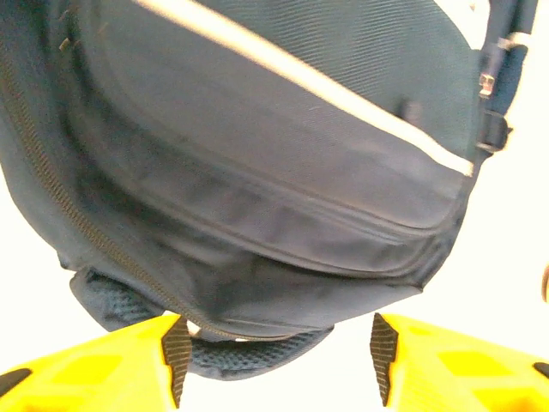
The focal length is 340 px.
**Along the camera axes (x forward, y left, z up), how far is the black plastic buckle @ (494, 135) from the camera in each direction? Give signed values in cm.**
(28.0, -18.4, 5.9)

